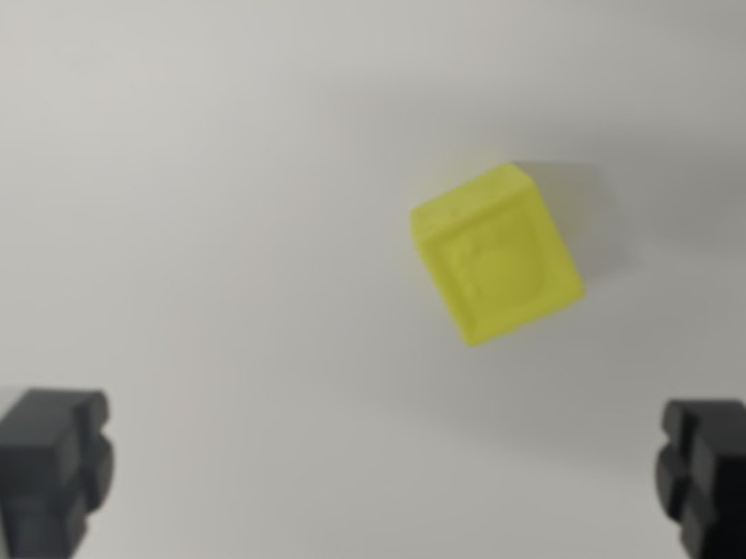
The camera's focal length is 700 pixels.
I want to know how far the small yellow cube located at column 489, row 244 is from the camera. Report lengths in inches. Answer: 11.3 inches
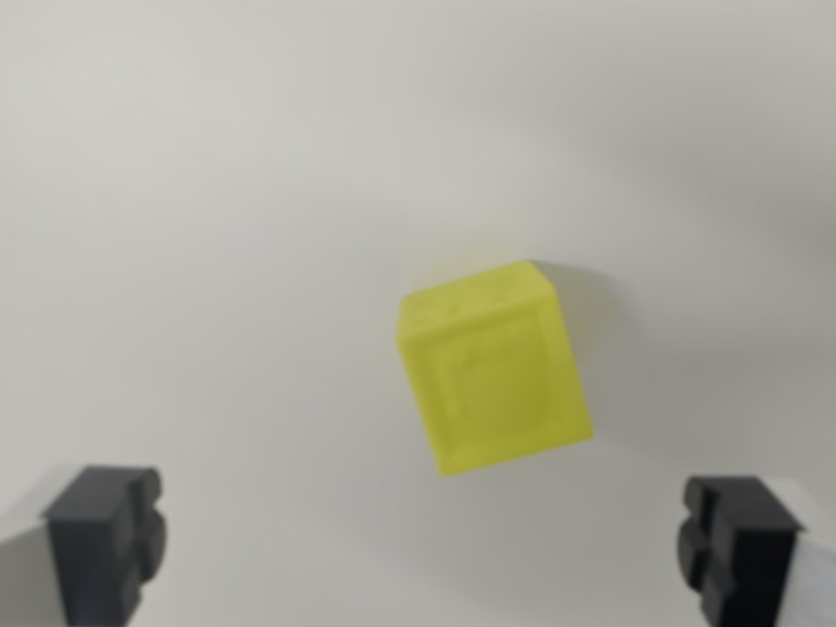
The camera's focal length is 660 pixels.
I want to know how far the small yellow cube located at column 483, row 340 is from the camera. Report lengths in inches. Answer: 8.6 inches
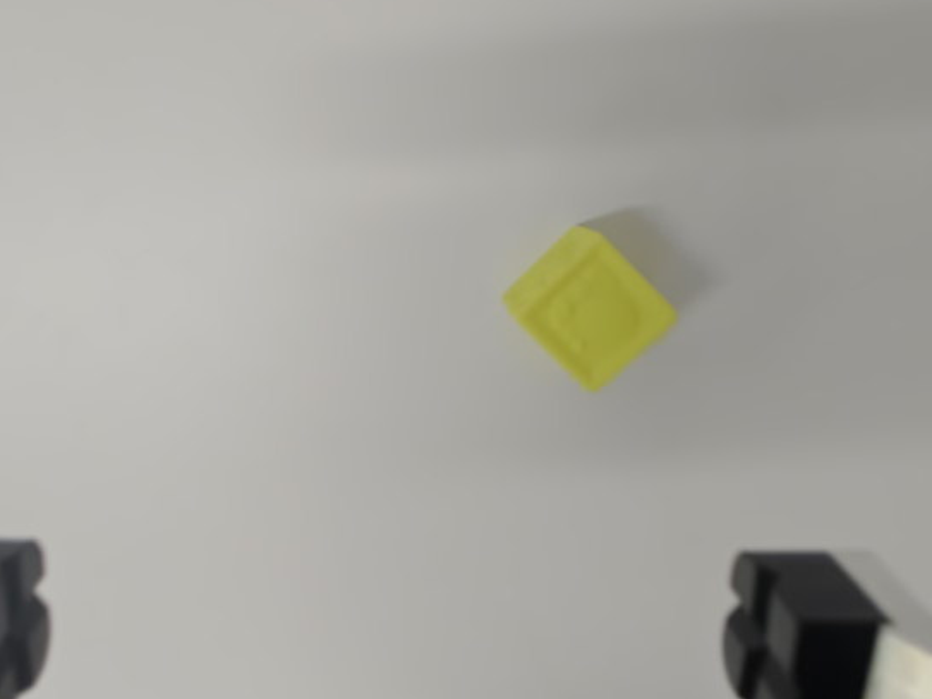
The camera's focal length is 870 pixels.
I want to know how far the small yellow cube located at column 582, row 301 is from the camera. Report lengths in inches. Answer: 15.8 inches
